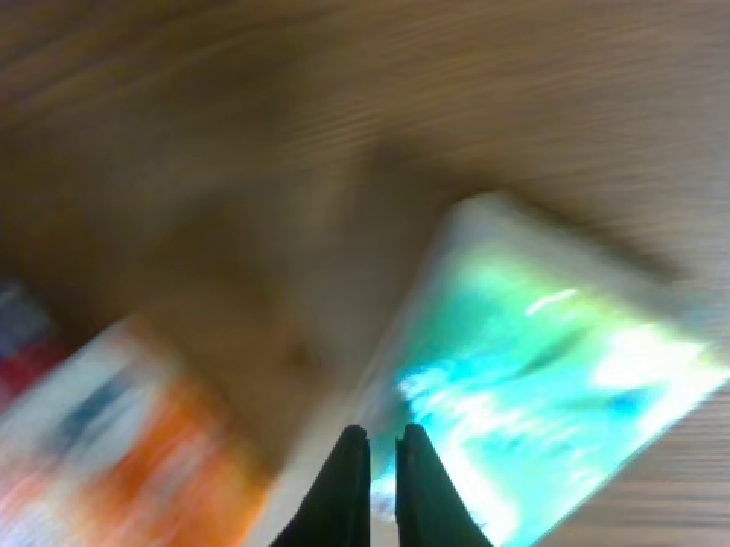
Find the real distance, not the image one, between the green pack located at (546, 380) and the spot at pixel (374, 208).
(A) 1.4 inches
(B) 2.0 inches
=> B
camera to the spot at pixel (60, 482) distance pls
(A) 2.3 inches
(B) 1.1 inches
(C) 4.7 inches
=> C
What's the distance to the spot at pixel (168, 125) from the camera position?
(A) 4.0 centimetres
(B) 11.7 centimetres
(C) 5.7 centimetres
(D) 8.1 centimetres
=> B
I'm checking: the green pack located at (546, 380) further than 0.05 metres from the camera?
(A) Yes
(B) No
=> A
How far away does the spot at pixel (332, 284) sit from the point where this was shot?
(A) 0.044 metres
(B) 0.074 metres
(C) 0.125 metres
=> C
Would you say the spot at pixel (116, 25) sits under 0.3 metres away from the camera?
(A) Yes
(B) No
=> A
